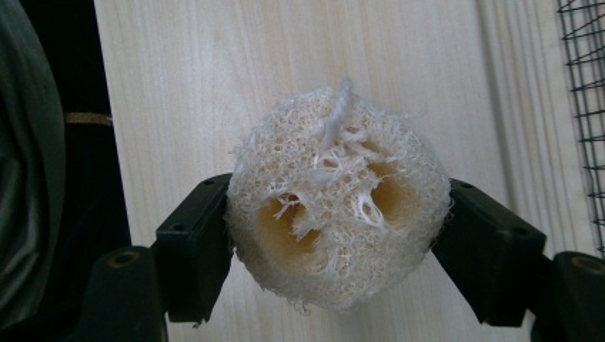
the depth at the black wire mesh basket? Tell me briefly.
Around 6.1 in.
